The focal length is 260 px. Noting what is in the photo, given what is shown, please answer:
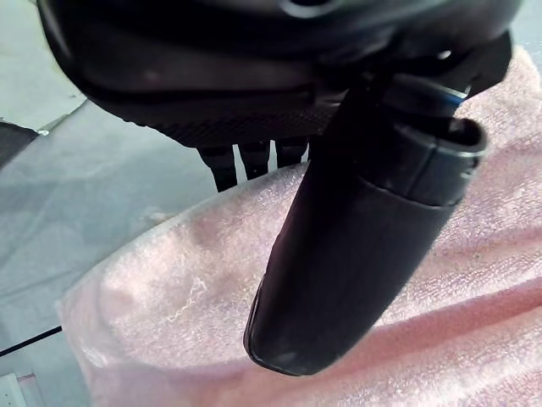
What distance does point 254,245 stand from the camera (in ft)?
0.53

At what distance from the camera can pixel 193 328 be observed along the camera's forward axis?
173 millimetres

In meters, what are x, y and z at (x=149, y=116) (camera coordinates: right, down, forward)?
(-0.031, -0.023, 0.061)

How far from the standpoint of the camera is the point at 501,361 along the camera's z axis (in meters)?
0.12

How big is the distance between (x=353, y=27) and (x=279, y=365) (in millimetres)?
81

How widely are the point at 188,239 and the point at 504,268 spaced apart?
0.18 metres

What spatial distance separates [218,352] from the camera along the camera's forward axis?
0.17 meters

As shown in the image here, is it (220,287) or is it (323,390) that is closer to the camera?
(323,390)

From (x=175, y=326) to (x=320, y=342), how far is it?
14.7cm

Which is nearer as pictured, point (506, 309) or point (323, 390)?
point (506, 309)

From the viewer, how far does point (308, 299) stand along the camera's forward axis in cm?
6.1

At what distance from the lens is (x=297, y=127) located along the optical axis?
7.1cm

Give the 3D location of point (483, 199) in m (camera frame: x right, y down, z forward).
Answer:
(0.095, -0.007, 0.122)

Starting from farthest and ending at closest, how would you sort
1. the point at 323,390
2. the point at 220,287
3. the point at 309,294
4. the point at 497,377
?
1. the point at 220,287
2. the point at 323,390
3. the point at 497,377
4. the point at 309,294

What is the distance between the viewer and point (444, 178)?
44 millimetres

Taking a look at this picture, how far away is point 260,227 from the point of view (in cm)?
15.9

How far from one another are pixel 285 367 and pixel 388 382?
0.284 ft

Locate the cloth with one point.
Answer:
(168,322)
